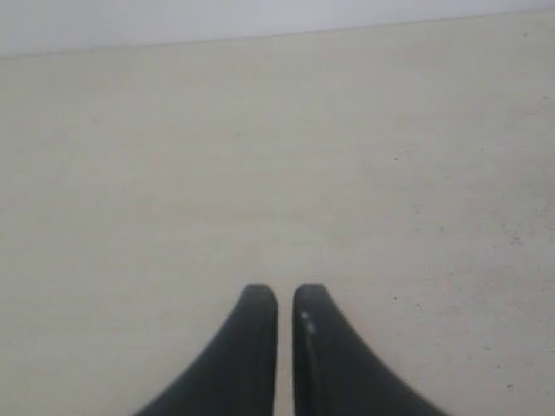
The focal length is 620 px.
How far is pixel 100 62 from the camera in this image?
65.9cm

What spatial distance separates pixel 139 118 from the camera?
552 mm

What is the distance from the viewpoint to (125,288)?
1.257 ft

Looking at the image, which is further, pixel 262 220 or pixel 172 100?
pixel 172 100

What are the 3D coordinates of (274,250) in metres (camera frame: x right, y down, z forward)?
(-0.002, 0.027, 0.395)

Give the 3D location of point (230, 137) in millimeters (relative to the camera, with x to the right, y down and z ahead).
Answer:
(-38, -58, 510)

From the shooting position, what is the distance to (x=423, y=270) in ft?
1.199

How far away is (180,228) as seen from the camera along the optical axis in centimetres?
42.3

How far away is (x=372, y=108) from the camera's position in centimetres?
52.3

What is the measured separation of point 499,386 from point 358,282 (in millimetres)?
96

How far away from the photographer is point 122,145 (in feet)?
1.703

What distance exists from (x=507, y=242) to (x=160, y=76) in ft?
1.254

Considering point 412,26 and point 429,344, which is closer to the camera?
point 429,344

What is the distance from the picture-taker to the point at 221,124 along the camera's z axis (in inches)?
20.80

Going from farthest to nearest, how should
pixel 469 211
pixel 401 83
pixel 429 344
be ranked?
1. pixel 401 83
2. pixel 469 211
3. pixel 429 344

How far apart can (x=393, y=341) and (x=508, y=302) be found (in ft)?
0.224

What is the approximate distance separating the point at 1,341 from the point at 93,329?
0.051 metres

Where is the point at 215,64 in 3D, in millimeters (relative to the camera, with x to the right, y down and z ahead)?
(-63, -145, 626)

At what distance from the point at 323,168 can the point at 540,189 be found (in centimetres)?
14.9

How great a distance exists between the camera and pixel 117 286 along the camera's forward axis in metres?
0.385

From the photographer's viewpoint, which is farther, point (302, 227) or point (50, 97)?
point (50, 97)

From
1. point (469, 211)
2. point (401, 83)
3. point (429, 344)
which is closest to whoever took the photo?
point (429, 344)

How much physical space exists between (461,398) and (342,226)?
0.462 feet
